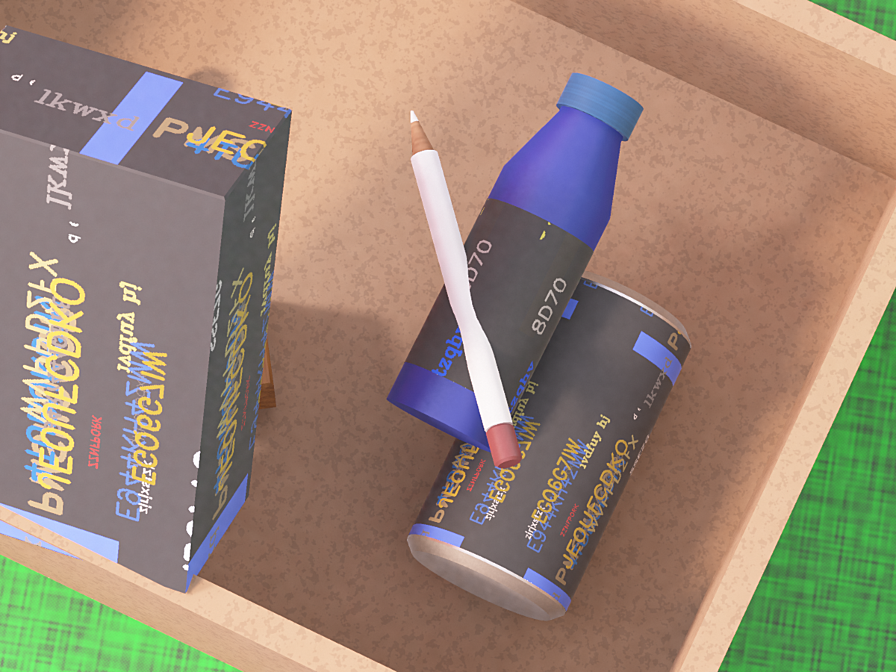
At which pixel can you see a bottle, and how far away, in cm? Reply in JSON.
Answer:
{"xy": [523, 258], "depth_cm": 128.7}

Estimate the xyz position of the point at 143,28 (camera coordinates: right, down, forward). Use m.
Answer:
(-0.121, -0.123, 1.408)

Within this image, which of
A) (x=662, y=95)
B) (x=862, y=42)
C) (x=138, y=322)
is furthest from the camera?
(x=662, y=95)

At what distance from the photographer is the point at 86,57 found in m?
1.197

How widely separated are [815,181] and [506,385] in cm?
18.6

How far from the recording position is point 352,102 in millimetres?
1404

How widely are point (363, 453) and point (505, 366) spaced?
0.355 feet

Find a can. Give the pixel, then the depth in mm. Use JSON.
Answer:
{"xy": [567, 455], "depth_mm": 1310}

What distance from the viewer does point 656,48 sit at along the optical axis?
54.56 inches

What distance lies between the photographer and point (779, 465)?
49.52 inches

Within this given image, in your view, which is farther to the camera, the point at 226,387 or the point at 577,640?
the point at 577,640

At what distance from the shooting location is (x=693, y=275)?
54.81 inches

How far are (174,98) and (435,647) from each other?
279 mm

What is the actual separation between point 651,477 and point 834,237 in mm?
122

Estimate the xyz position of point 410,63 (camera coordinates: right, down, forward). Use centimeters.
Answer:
(-1.5, -10.9, 140.8)

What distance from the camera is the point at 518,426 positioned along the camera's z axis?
1.313 m

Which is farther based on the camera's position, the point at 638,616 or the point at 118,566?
the point at 638,616

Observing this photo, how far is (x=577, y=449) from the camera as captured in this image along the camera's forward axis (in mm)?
1311

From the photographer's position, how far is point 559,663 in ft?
4.456
